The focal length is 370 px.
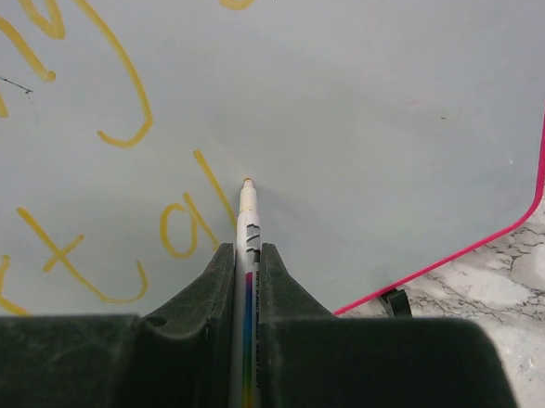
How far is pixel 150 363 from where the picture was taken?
0.140ft

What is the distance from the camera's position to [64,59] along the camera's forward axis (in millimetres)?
132

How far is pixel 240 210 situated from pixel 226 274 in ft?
0.187

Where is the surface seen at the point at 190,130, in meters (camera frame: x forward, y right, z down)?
(0.161, -0.036, -0.033)

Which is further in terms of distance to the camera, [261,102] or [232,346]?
[261,102]

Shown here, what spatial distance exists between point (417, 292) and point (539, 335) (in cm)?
8.8

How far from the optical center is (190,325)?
0.233 ft

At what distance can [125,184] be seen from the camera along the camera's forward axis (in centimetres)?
16.8

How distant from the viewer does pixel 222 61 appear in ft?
0.485

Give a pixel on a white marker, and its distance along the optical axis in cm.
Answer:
[246, 212], 15.9 cm

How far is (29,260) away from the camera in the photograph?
0.177 metres

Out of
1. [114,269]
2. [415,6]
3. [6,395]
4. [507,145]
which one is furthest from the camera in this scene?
[507,145]

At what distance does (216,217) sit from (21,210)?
0.090 metres

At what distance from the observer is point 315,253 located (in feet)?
0.747

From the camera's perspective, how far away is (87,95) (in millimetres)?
141

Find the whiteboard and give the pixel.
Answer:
[366,101]

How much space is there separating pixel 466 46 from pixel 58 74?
180 mm

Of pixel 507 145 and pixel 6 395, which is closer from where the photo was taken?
pixel 6 395

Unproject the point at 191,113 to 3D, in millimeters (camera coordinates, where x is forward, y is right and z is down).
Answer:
(157, -35, -39)
